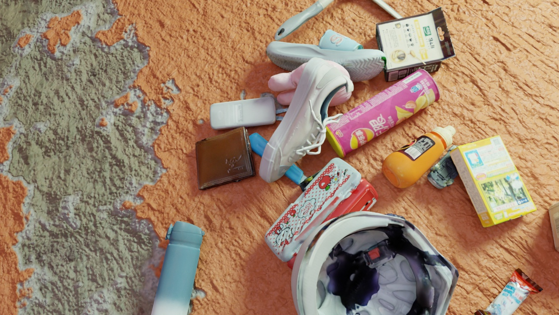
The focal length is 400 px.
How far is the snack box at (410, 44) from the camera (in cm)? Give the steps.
Opposite edges: (378, 48), (448, 31)
Actual size across the line of sight ≈ 14.2 cm
Size in pixels = √((448 - 378)² + (48 - 31)²) = 72 px
Distance from the camera = focal length × actual size / size in pixels = 400 × 14.2 / 72 = 78.9 cm
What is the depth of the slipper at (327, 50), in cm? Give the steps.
Opposite edges: (268, 44), (385, 65)
Actual size across the line of sight ≈ 23.4 cm
Size in pixels = √((385 - 268)² + (65 - 44)²) = 119 px
Distance from the camera = focal length × actual size / size in pixels = 400 × 23.4 / 119 = 78.7 cm
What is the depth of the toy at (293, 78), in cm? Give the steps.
Opposite edges: (267, 84), (349, 75)
Actual size across the line of sight ≈ 15.7 cm
Size in pixels = √((349 - 267)² + (84 - 75)²) = 82 px
Distance from the camera = focal length × actual size / size in pixels = 400 × 15.7 / 82 = 76.6 cm
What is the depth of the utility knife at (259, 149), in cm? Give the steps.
Opposite edges: (249, 136), (303, 181)
Actual size across the line of sight ≈ 13.9 cm
Size in pixels = √((303 - 249)² + (181 - 136)²) = 70 px
Distance from the camera = focal length × actual size / size in pixels = 400 × 13.9 / 70 = 79.4 cm
